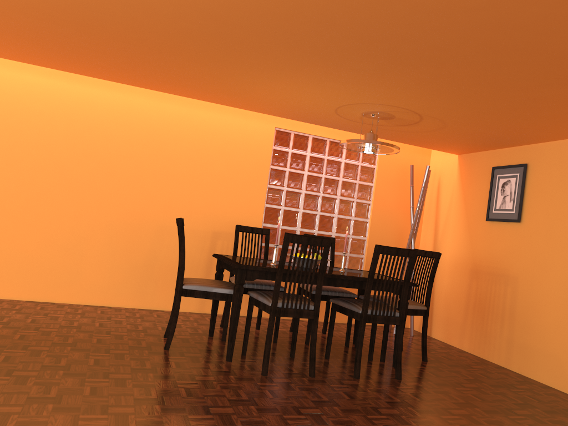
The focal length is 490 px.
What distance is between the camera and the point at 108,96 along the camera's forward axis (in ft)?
13.0

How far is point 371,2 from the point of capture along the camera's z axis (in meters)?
1.86

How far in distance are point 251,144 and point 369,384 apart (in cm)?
235

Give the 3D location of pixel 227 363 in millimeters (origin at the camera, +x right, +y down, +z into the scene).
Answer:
(-331, 875, 2867)

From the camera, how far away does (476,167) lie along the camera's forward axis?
14.2 ft

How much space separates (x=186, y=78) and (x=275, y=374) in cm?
195

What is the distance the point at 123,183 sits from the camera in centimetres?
402

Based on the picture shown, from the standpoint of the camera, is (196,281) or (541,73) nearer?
(541,73)

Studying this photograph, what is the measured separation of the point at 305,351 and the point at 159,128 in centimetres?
217

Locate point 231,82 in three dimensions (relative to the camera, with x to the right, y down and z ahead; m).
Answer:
(-0.34, -0.85, 3.19)

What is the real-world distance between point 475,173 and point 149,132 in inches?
111

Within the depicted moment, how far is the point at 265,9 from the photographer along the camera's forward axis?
6.70 feet

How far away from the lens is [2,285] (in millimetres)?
3749

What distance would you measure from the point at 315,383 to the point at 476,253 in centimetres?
216

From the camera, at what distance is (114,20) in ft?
7.84

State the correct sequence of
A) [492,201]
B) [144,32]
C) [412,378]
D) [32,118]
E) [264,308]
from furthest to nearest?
[492,201]
[32,118]
[412,378]
[264,308]
[144,32]

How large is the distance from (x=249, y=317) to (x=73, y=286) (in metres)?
1.68

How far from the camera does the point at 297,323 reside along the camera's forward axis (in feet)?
10.5

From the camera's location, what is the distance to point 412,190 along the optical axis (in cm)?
463

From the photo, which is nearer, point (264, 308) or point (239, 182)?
point (264, 308)

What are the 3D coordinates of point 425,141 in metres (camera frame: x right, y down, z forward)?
(1.20, -0.61, 4.20)

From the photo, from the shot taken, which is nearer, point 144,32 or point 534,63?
point 534,63

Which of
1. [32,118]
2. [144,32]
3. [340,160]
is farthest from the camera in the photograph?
[340,160]
